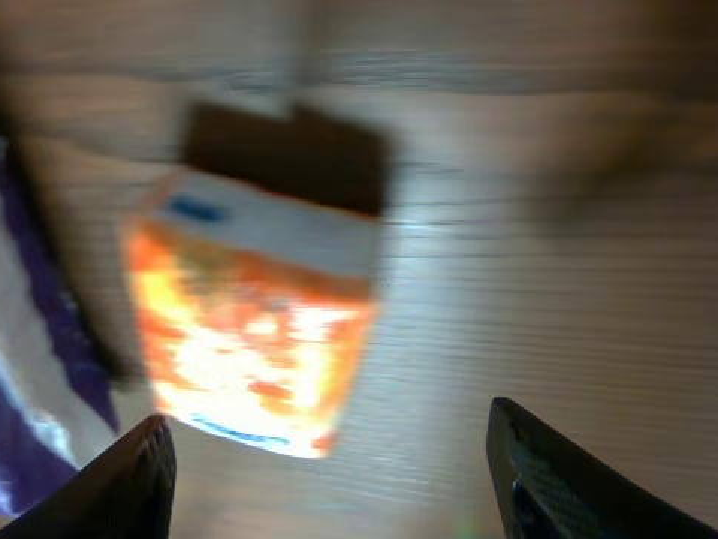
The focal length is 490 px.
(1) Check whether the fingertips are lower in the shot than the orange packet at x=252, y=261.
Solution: Yes.
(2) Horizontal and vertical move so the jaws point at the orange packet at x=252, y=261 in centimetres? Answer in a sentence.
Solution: The offset is 1.2 cm left and 3.4 cm up.
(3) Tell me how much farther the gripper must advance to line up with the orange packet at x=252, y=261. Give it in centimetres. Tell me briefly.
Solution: 1.3 cm.
